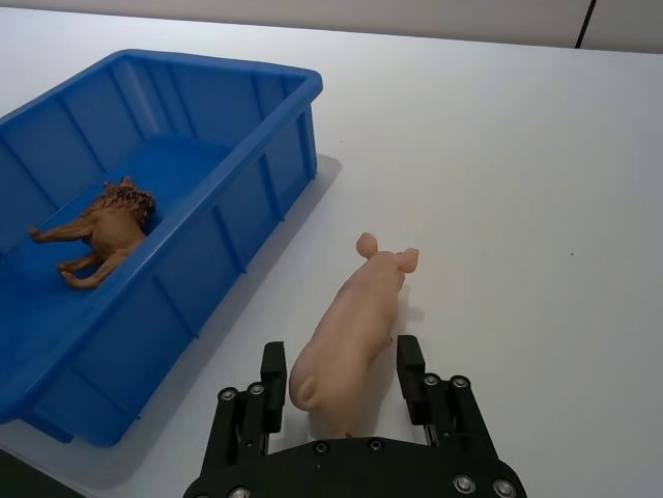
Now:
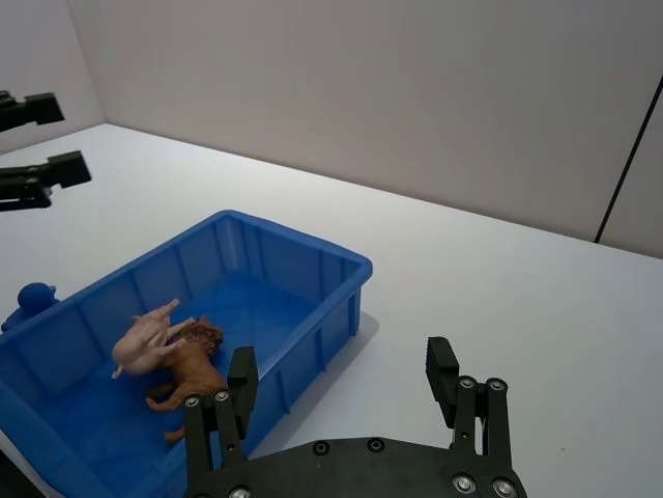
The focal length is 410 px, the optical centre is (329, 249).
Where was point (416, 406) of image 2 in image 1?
[399, 240]
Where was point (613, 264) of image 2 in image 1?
[602, 65]
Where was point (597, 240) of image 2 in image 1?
[578, 45]
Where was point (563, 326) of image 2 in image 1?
[554, 134]
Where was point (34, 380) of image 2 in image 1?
out of view
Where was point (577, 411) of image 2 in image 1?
[583, 215]
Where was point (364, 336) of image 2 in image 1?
[325, 179]
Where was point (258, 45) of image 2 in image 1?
out of view
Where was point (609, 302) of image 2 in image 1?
[602, 103]
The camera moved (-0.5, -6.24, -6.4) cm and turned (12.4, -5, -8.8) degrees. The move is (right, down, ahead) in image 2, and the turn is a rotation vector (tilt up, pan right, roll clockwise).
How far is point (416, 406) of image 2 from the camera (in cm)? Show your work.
Same point in image 1: (399, 240)
Lens distortion: small
With the camera's turn undone = (399, 240) rotated by (-12.4, 5, 8.8) degrees = (432, 344)
Disparity in y = 344 - 406 = -62 px
Pixels from centre = 344 - 249 = 95 px
Depth = (focal length * move down - pixels from centre * move ahead) / disparity = (410 * (-6.24) - 95 * (-6.4)) / (-62) = (-2558.4 - (-608)) / (-62) = -1950.4 / (-62) = 31.5 cm
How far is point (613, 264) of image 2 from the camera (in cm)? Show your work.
Same point in image 1: (602, 65)
Lens distortion: small
With the camera's turn undone = (602, 65) rotated by (-12.4, 5, 8.8) degrees = (657, 200)
Disparity in y = 200 - 264 = -64 px
Pixels from centre = 200 - 249 = -49 px
Depth = (focal length * move down - pixels from centre * move ahead) / disparity = (410 * (-6.24) - (-49) * (-6.4)) / (-64) = (-2558.4 - 313.6) / (-64) = -2872 / (-64) = 44.9 cm
